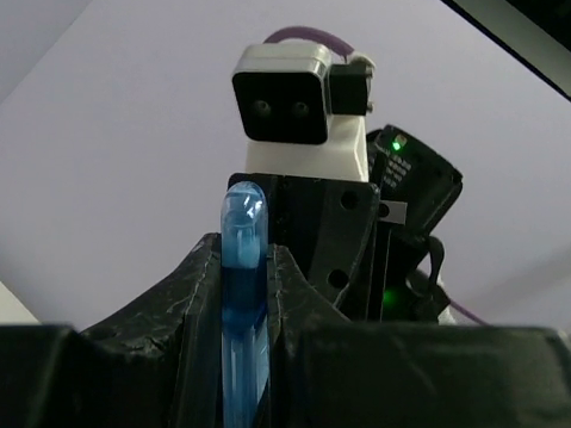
(1) is there a pen here
Solution: yes
(2) Camera-to-point at (143, 144) range? In millimetres, please.
Solution: 815 millimetres
(3) distance camera the point at (529, 243)
In millimetres, please.
Solution: 729 millimetres
